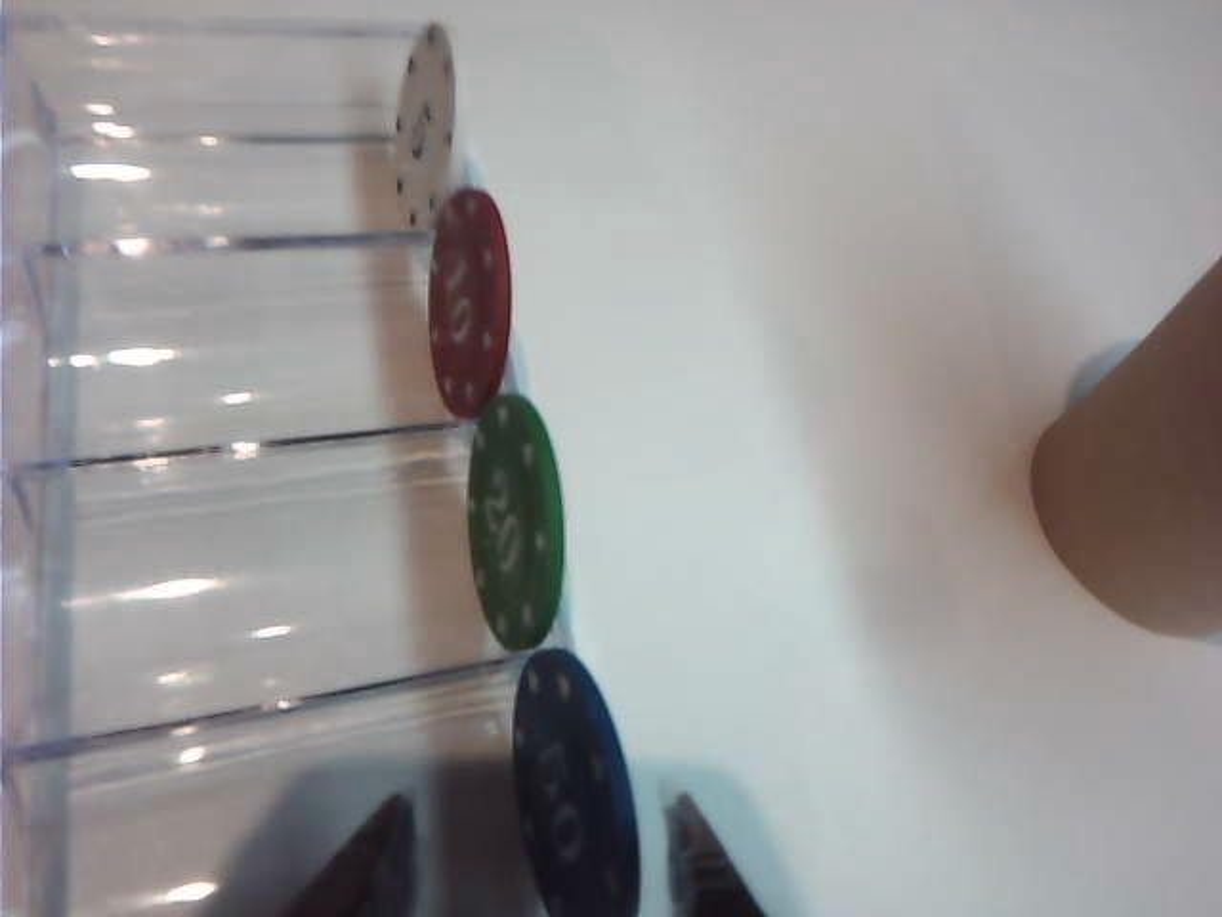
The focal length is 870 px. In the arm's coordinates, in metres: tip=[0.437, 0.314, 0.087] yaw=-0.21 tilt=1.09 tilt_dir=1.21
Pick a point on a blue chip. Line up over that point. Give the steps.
Blue chip: pixel (571, 784)
Where the gripper would land: (497, 826)
Offset right in the image ≈ 0.006 m
Offset up in the image ≈ 0.002 m
Image right, in the arm's axes = (cos(yaw), sin(yaw)) = (cos(-0.21), sin(-0.21)) = (0.978, -0.208)
Image up, in the arm's axes = (-sin(yaw), cos(yaw)) = (0.208, 0.978)
Move = offset right × image right + offset up × image up = 0.006 × (0.978, -0.208) + 0.002 × (0.208, 0.978) = (0.006, 0.001) m
Goal = tip + move = (0.437, 0.314) + (0.006, 0.001) = (0.443, 0.315) m
Distance to move = √(0.006² + 0.001²) = 0.006 m
Lined up before moving (within 0.02 m)? 0.006 < 0.02, so yes
